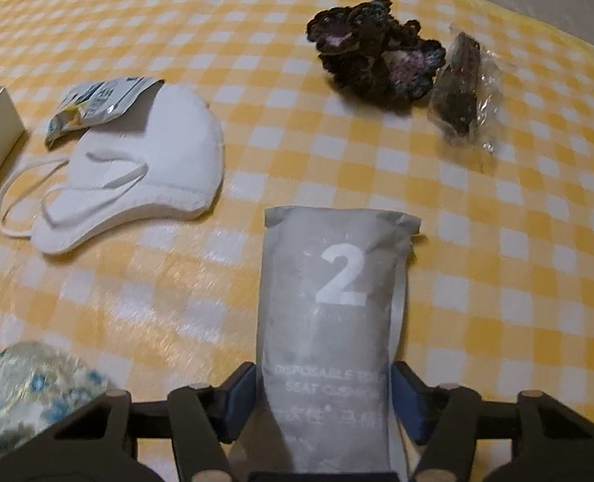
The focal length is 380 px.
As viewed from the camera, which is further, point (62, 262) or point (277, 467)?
point (62, 262)

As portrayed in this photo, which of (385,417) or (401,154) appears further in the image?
(401,154)

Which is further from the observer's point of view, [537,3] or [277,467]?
[537,3]

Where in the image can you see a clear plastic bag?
(465, 89)

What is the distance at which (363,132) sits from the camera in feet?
0.765

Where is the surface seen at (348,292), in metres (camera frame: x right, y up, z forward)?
(0.019, -0.019, 0.141)

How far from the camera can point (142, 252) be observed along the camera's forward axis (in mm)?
193

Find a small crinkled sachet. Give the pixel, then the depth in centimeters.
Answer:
[97, 103], 23.0 centimeters

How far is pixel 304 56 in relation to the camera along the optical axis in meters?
0.274

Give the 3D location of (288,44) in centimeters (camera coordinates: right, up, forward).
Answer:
(-0.9, 16.1, 28.3)

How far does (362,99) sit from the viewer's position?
0.248m

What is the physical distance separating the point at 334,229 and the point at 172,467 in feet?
0.400

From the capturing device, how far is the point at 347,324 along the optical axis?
0.136m

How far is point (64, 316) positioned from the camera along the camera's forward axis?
0.175 m

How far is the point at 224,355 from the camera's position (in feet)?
0.546

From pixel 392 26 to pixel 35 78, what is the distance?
0.334 metres

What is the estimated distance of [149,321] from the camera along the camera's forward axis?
0.174 m

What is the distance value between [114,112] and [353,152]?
15.8 cm

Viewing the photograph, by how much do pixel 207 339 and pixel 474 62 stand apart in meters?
0.257

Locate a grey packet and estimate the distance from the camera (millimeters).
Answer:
(333, 310), 139 millimeters
